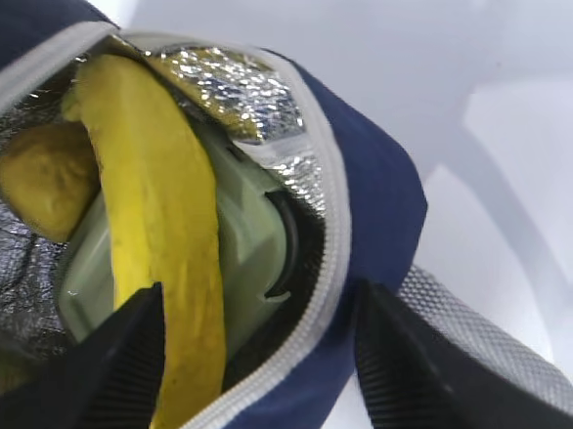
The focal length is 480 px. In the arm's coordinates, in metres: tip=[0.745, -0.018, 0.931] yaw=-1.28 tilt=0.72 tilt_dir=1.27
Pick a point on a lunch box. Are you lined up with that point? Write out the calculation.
Lunch box: at (245, 240)
Going straight down, the gripper lands at: (410, 261)
Error right in the image ≈ -0.043 m
Error up in the image ≈ 0.012 m
Image right, in the arm's axes = (cos(yaw), sin(yaw)) = (cos(-1.28), sin(-1.28)) = (0.287, -0.958)
Image up, in the arm's axes = (-sin(yaw), cos(yaw)) = (0.958, 0.287)
Move = error right · image right + error up · image up = -0.043 · (0.287, -0.958) + 0.012 · (0.958, 0.287) = (-0.001, 0.045) m
Target = tip + move = (0.745, -0.018) + (-0.001, 0.045) = (0.744, 0.027) m
Distance to move = √((-0.001)² + 0.045²) = 0.045 m
Lined up (within 0.02 m)? 0.045 ≥ 0.02, so no
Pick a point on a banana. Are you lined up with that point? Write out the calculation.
Banana: at (157, 244)
Going straight down, the gripper lands at: (410, 261)
Error right in the image ≈ -0.057 m
Error up in the image ≈ 0.013 m
Image right, in the arm's axes = (cos(yaw), sin(yaw)) = (cos(-1.28), sin(-1.28)) = (0.287, -0.958)
Image up, in the arm's axes = (-sin(yaw), cos(yaw)) = (0.958, 0.287)
Move = error right · image right + error up · image up = -0.057 · (0.287, -0.958) + 0.013 · (0.958, 0.287) = (-0.004, 0.058) m
Target = tip + move = (0.745, -0.018) + (-0.004, 0.058) = (0.741, 0.040) m
Distance to move = √((-0.004)² + 0.058²) = 0.058 m
Lined up (within 0.02 m)? 0.058 ≥ 0.02, so no
